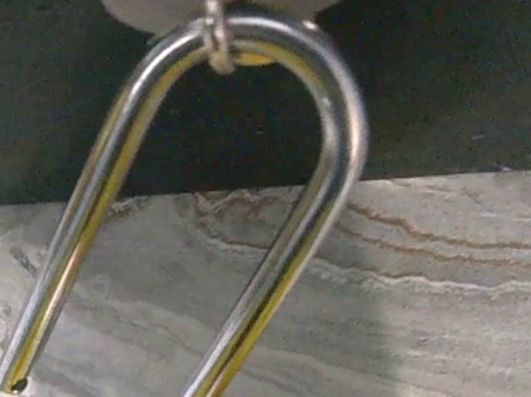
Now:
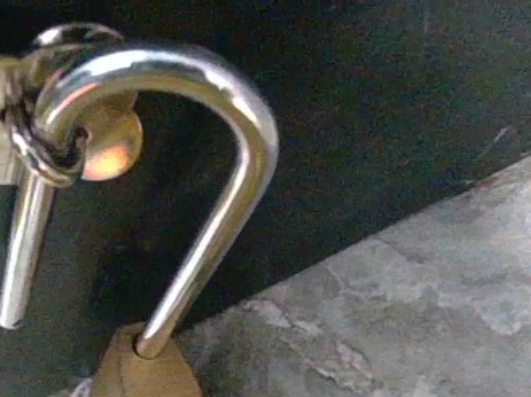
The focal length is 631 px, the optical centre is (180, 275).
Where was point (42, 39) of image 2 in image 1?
moved
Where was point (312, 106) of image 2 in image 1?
moved
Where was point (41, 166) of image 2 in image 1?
moved
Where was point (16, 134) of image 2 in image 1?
moved
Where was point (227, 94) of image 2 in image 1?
moved
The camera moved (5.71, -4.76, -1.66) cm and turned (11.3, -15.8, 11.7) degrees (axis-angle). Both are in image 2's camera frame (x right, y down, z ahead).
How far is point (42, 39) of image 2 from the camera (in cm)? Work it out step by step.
Match in image 1: it moved, so can't triangulate
Depth ≈ 5.7 cm
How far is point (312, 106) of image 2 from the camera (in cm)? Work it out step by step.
Match in image 1: it moved, so can't triangulate
Depth ≈ 7.1 cm
